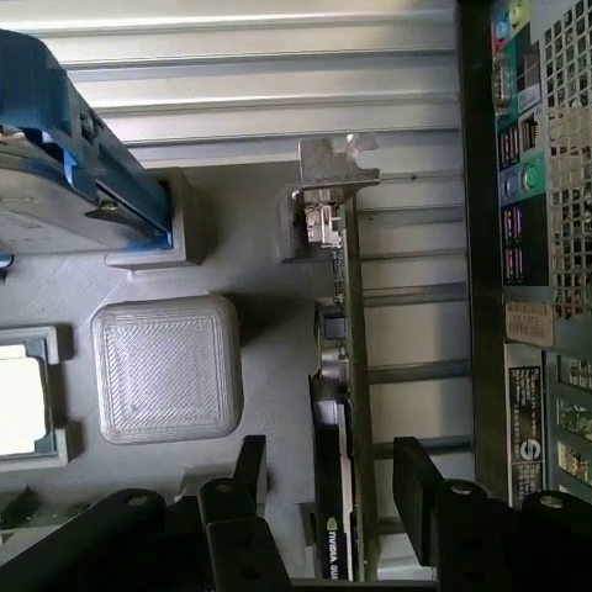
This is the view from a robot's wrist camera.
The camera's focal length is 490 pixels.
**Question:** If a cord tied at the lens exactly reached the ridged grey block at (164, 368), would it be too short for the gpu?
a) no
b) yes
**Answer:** b

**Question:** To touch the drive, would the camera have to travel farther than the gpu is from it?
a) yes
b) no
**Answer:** b

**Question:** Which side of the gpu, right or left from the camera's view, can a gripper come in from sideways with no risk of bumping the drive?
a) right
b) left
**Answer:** a

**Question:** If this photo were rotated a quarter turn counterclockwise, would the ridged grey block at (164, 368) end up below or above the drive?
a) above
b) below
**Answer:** a

